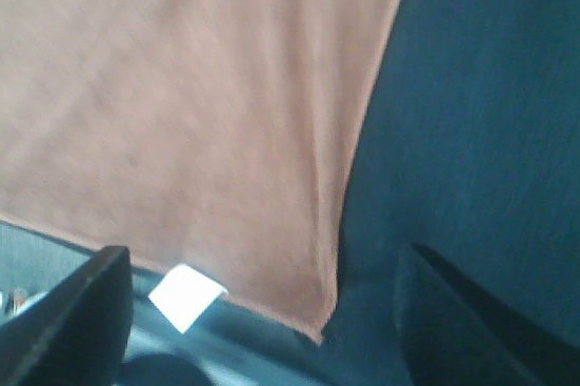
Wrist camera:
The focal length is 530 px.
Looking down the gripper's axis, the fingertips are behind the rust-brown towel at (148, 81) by 21 centimetres.
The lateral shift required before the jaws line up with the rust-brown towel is 6 centimetres left.
